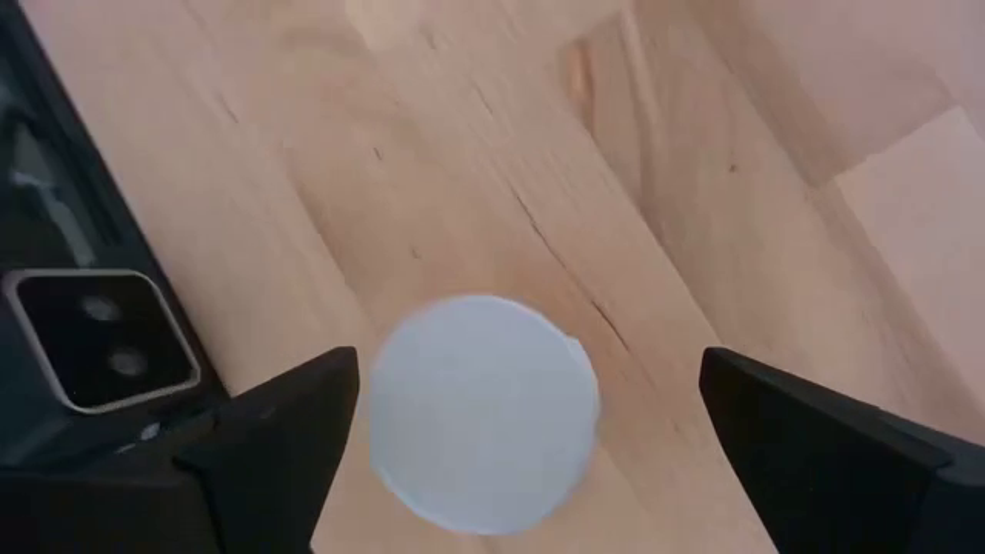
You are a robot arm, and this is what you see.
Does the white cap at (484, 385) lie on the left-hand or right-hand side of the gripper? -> left
